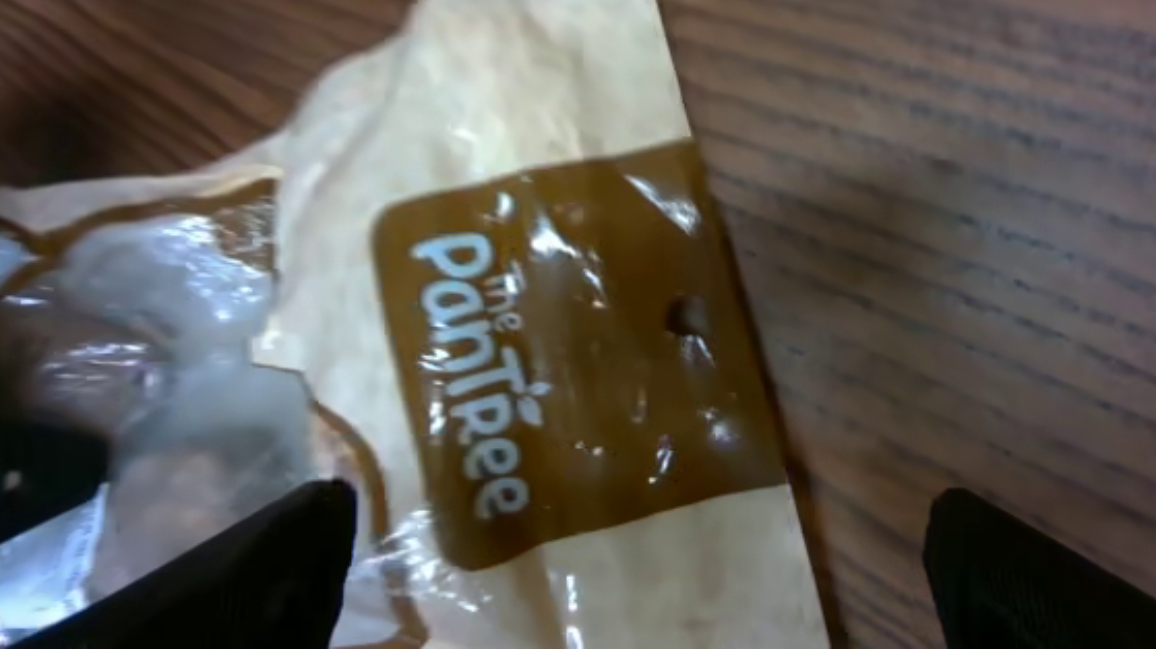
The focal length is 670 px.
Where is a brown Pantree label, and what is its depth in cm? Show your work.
Location: (578, 350)
Endpoints: (523, 172), (621, 523)
Size in pixels = sqrt((621 - 523)**2 + (523 - 172)**2) = 364 px
Real size ~ 7.1 cm
Depth = focal length * real size / size in pixels = 670 * 7.1 / 364 = 13.1 cm
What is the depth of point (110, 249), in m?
0.163
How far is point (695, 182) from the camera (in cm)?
13.8
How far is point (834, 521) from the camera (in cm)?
13.0
